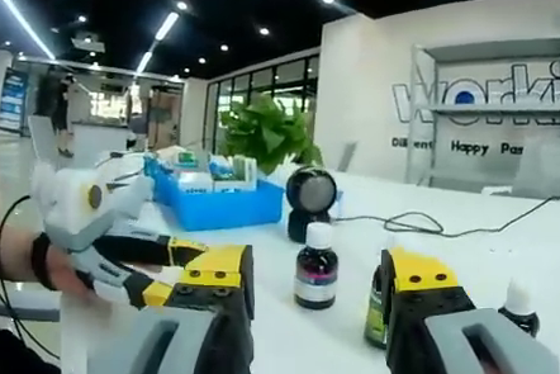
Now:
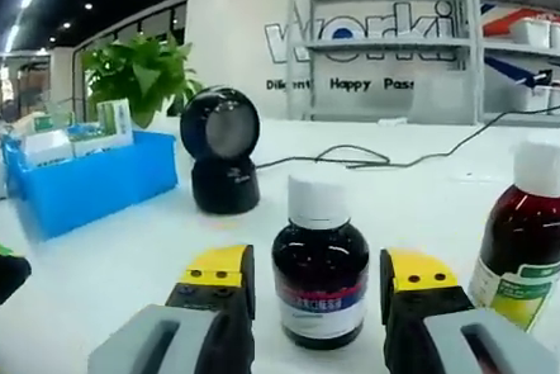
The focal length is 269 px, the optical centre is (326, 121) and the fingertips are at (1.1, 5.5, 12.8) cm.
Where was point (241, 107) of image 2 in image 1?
[325, 180]
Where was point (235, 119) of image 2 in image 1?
[320, 188]
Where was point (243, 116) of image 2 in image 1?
[326, 186]
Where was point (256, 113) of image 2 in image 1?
[335, 185]
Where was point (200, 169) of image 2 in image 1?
[294, 214]
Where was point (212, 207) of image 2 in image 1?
[297, 238]
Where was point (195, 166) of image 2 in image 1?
[292, 212]
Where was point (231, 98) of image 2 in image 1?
[319, 174]
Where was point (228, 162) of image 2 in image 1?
[312, 214]
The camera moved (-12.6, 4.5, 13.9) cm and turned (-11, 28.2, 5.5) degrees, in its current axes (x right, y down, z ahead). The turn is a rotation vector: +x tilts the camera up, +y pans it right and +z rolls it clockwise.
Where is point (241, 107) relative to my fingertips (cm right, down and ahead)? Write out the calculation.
Match in image 1: (325, 180)
Lens distortion: too large to triangulate
Depth by eye ≈ 29.1 cm
Right of the camera ≈ -9.5 cm
Down from the camera ≈ -1.6 cm
Offset = (right, down, depth) − fingertips = (-9.5, -1.6, 29.1) − (1.1, 5.5, 12.8) = (-10.6, -7.1, 16.3) cm
Between the fingers? no
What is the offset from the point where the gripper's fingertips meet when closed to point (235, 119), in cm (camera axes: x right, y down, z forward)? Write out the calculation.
Match in image 1: (320, 188)
Lens distortion: too large to triangulate
Depth by eye ≈ 28.2 cm
Right of the camera ≈ -10.0 cm
Down from the camera ≈ -0.2 cm
Offset = (right, down, depth) − fingertips = (-10.0, -0.2, 28.2) − (1.1, 5.5, 12.8) = (-11.1, -5.7, 15.4) cm
Between the fingers? no
